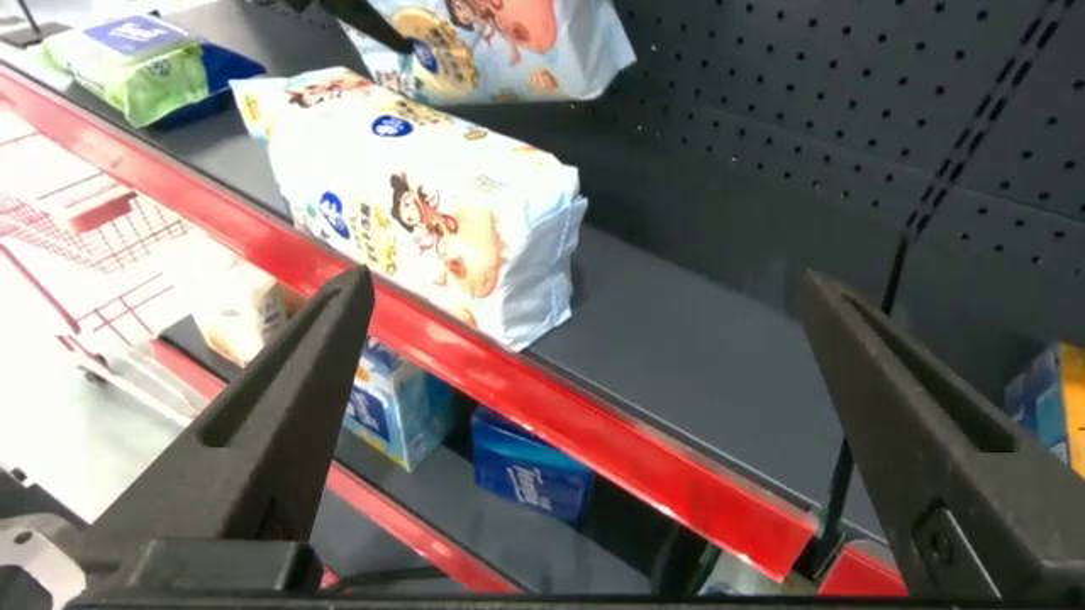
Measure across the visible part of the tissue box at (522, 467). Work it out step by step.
Actual size ≈ 14.6 cm
Endpoints: (474, 443), (587, 500)
Apparent size = √((587 - 474)² + (500 - 443)²) = 127 px
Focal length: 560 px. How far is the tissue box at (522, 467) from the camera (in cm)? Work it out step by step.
Distance = focal length × actual size / apparent size = 560 × 14.6 / 127 = 64.4 cm
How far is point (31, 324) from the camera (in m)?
1.477
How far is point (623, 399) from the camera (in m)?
0.325
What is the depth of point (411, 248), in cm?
32.7
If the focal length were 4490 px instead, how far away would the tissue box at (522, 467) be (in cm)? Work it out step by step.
Distance = focal length × actual size / apparent size = 4490 × 14.6 / 127 = 516.2 cm
